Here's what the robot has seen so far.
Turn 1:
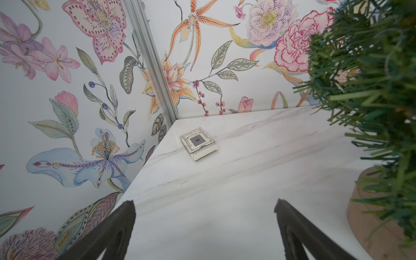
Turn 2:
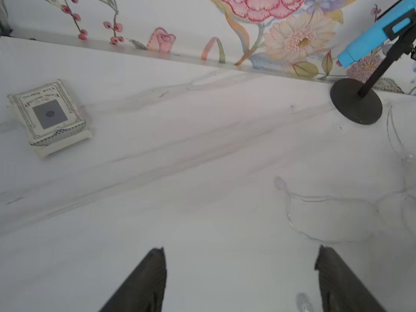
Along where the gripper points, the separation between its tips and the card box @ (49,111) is 243 mm.
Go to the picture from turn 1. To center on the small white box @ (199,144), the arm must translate left.
